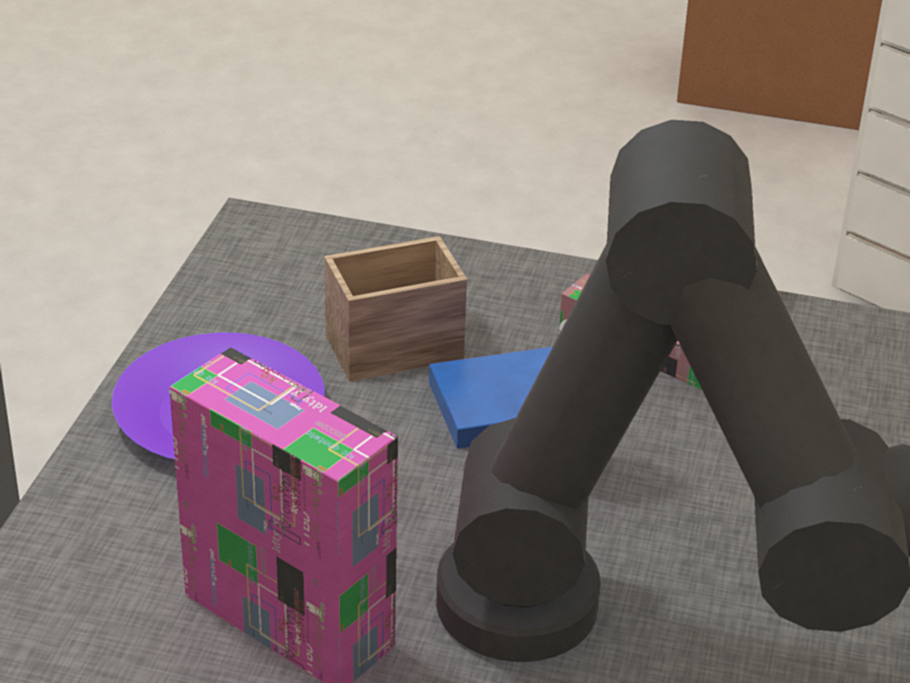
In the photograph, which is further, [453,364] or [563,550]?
[453,364]

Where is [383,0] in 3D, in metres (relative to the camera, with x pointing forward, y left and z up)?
(4.064, 0.154, 0.736)

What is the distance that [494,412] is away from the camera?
5.330ft

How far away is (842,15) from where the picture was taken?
353.8cm

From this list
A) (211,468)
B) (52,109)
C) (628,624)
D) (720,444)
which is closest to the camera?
(211,468)

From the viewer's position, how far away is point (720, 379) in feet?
3.99

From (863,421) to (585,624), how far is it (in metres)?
0.39

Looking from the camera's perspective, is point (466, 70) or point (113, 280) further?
point (466, 70)

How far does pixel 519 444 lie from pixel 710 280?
8.40 inches

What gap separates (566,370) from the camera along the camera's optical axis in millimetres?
1296

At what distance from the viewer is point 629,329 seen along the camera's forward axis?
4.121 ft

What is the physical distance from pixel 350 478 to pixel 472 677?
22.0 cm

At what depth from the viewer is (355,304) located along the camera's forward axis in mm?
1642

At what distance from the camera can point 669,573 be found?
1501 millimetres

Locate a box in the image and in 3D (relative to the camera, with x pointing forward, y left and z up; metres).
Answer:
(287, 515), at (1.323, 0.118, -0.122)

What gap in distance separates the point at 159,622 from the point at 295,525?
18.6 centimetres

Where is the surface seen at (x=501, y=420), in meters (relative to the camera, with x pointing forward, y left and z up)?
(1.616, -0.040, -0.068)

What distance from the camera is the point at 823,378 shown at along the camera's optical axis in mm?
1714
